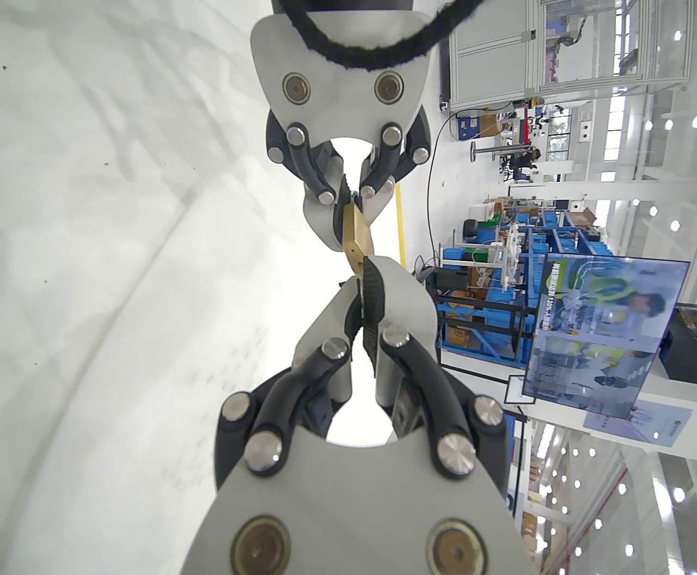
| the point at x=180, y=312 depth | 18.9 cm. |
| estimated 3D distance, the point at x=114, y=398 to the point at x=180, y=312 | 6.8 cm. |
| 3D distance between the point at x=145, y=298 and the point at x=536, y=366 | 275.7 cm. |
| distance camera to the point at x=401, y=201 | 205.3 cm. |
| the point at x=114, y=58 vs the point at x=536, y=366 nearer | The point at x=114, y=58. |
